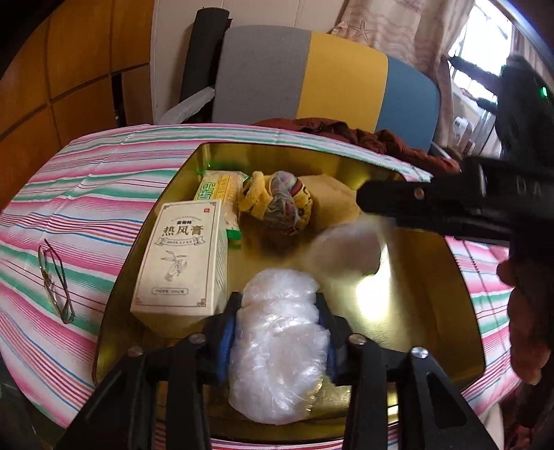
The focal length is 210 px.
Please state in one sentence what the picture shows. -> The picture shows a shiny gold-coloured tray holding a box, a packet and several other items on a table with a striped cloth, with black gripper parts in the foreground.
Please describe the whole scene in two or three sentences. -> A glossy gold-coloured tray containing a pale box, a small packet, a bundled patterned item and other objects rests on a table covered with a striped cloth. Black gripper jaws hold a white, plastic-wrapped item in the foreground, while another black device and part of a hand appear on the right. Behind the table are a chair back with grey, yellow and blue sections, a reddish-brown cloth and a curtained window.
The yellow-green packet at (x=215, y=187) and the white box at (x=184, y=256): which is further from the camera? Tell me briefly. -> Farther: the yellow-green packet
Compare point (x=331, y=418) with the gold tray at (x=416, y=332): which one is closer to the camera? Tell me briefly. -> Going with point (x=331, y=418).
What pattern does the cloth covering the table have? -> Multicoloured stripes
